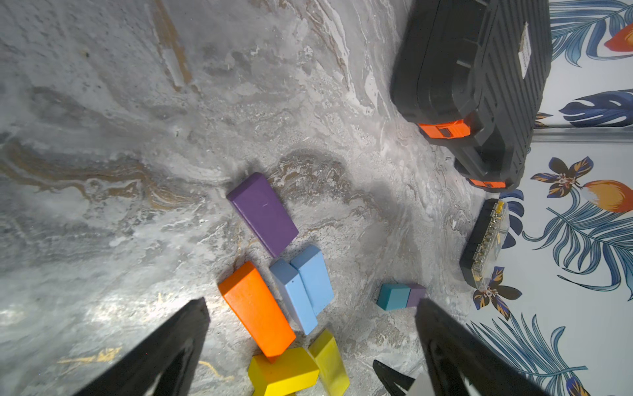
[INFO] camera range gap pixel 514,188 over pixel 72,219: 29.6 centimeters
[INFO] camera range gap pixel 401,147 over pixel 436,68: 8.0 centimeters
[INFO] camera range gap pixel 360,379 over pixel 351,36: 10.7 centimeters
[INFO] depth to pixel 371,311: 30.8 centimeters
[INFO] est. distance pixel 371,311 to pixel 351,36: 31.5 centimeters
